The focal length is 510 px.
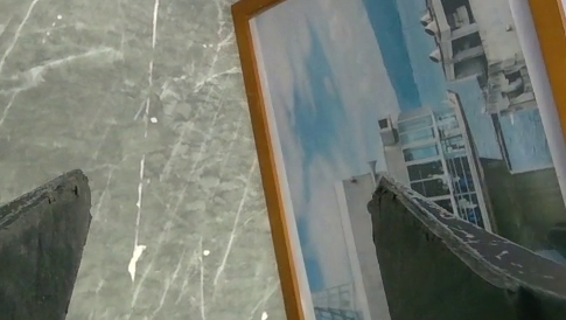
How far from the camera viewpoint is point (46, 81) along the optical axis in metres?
0.405

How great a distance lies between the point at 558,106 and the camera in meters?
0.412

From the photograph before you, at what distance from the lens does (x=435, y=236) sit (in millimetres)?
100

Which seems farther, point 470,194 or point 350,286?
point 350,286

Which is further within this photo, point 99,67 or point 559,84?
point 99,67

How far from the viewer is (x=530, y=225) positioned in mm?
426

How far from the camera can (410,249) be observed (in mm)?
117

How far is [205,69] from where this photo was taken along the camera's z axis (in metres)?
0.554

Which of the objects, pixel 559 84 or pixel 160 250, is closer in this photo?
pixel 559 84

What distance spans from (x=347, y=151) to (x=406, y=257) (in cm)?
42.2

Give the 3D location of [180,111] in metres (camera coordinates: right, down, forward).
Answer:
(-0.107, -0.051, 0.515)

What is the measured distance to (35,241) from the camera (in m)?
0.108

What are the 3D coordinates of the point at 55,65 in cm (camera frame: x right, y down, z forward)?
(-19.5, -8.0, 41.4)

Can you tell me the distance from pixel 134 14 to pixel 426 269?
454 mm

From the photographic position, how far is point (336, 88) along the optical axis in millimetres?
542

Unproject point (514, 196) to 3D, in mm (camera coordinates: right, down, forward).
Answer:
(192, 30, 434)

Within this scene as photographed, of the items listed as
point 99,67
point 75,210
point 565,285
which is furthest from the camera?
point 99,67

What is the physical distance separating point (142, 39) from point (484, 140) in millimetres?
336

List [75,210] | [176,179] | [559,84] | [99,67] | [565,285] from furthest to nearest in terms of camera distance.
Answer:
[176,179]
[99,67]
[559,84]
[75,210]
[565,285]

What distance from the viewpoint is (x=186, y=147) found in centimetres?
51.3

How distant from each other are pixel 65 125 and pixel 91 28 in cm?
9.8

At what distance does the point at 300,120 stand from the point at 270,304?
0.677 ft

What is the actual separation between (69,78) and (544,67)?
398 mm
